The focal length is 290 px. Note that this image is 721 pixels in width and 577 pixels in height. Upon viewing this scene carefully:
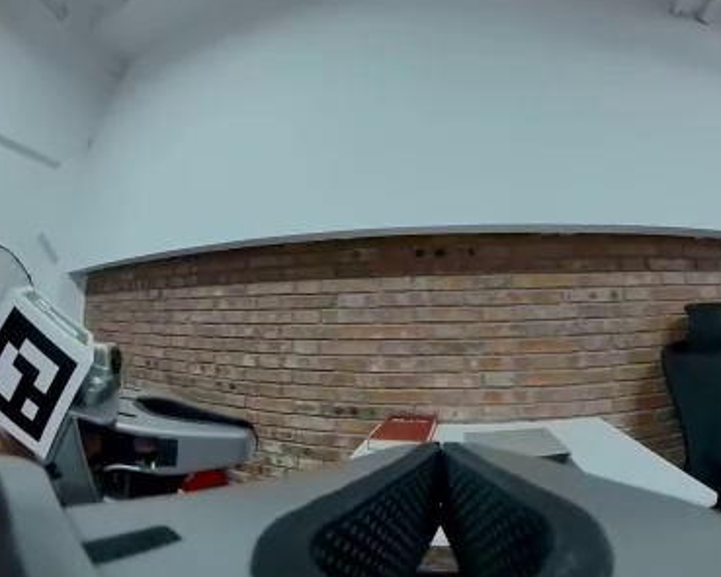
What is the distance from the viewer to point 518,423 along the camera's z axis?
83.3 cm

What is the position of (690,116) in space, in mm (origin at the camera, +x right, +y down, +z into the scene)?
(1235, -719, 592)

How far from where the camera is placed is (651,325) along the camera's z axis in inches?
27.67

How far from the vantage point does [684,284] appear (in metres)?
0.663

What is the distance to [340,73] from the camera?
1089mm

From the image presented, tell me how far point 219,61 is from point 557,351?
2.086 metres

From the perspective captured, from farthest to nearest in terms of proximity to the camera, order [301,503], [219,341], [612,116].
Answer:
[219,341], [612,116], [301,503]

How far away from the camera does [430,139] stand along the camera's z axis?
3.047 ft

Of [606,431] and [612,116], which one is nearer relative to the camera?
[606,431]

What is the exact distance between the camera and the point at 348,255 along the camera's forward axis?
3.671 feet

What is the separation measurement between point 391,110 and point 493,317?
83.2cm

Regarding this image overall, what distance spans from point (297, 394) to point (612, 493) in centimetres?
116.6

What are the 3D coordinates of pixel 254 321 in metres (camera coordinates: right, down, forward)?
(-0.429, 0.131, 1.225)

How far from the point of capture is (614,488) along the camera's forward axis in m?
0.051

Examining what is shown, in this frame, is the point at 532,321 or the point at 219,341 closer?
the point at 532,321

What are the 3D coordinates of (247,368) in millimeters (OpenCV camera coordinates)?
(-469, 319, 1214)

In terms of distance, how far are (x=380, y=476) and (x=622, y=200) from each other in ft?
3.543

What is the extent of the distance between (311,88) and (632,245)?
140.3 cm

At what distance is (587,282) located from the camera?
811mm

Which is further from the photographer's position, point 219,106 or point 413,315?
point 219,106

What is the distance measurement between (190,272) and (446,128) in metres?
1.272

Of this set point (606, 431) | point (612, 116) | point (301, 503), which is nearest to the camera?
point (301, 503)

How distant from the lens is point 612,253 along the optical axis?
2.578 feet
